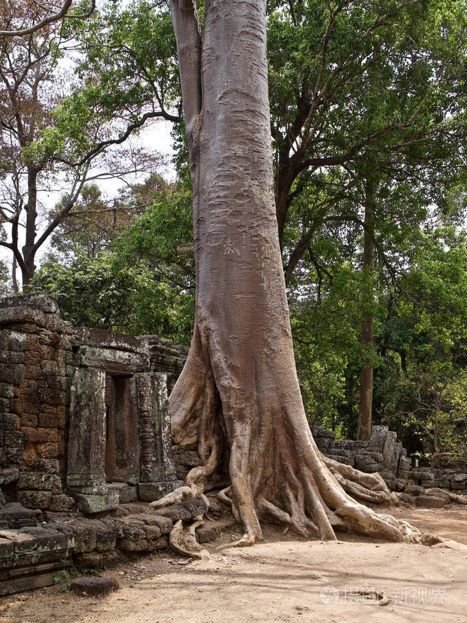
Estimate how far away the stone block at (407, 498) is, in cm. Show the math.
Edges: (397, 496), (416, 497)
Physical size ≈ 26.0 cm
Size in pixels = √((416 - 397)² + (497 - 496)²) = 19 px
Focal length ≈ 580 px
Depth = focal length · physical size / size in pixels = 580 · 26.0 / 19 = 793.7 cm
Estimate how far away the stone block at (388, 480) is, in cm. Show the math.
Edges: (383, 471), (395, 490)
Physical size ≈ 33.5 cm
Size in pixels = √((395 - 383)² + (490 - 471)²) = 22 px
Depth = focal length · physical size / size in pixels = 580 · 33.5 / 22 = 883.2 cm
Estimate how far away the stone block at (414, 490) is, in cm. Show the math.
Edges: (404, 488), (425, 493)
Physical size ≈ 31.9 cm
Size in pixels = √((425 - 404)² + (493 - 488)²) = 22 px
Depth = focal length · physical size / size in pixels = 580 · 31.9 / 22 = 841.0 cm
